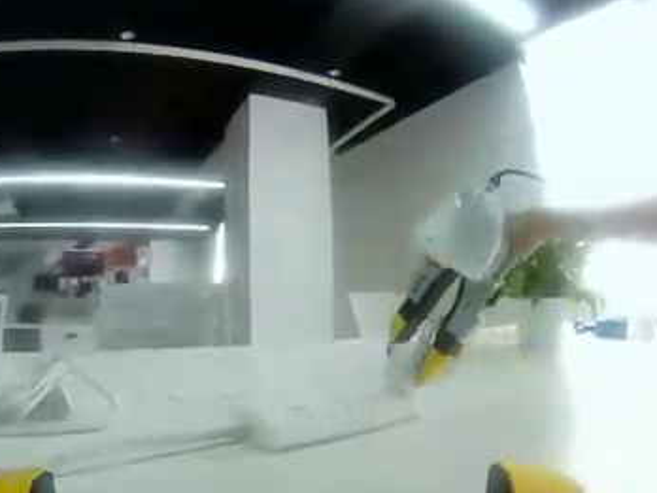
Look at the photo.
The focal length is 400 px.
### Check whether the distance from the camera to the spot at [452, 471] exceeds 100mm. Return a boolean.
true

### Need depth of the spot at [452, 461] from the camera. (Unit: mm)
284mm

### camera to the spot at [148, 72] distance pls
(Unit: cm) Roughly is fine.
264cm

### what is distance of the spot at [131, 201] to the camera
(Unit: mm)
4358mm

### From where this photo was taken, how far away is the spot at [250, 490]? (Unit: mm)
239mm

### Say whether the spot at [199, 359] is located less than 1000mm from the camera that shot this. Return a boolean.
true

